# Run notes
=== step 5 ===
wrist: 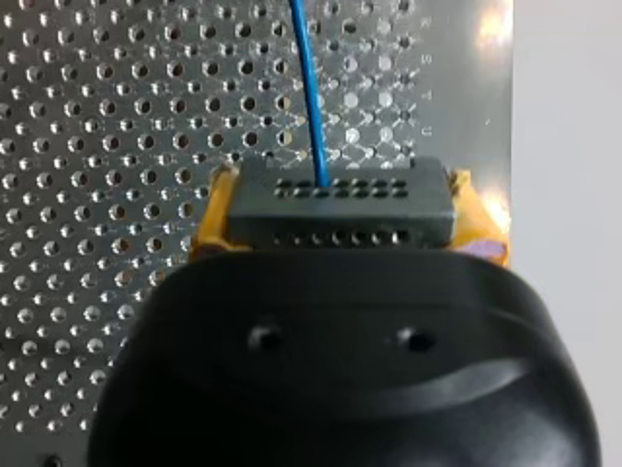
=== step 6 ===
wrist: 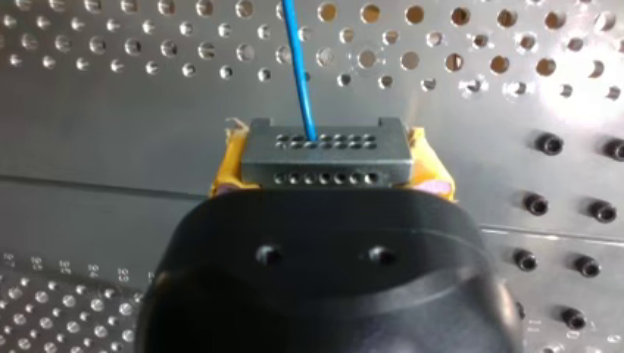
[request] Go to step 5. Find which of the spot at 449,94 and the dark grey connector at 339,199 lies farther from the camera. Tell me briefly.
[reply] The spot at 449,94 is deeper.
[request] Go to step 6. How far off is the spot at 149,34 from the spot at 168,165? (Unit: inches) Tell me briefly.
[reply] roughly 2.7 inches
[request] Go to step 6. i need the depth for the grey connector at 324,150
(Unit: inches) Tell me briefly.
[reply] I'd say 4.5 inches.
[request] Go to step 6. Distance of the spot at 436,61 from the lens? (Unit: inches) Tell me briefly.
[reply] Its depth is about 8.1 inches.
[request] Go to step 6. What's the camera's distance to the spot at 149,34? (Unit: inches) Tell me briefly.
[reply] Its depth is about 8.8 inches.
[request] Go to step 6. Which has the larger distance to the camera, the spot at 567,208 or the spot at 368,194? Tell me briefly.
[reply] The spot at 567,208 is further away.
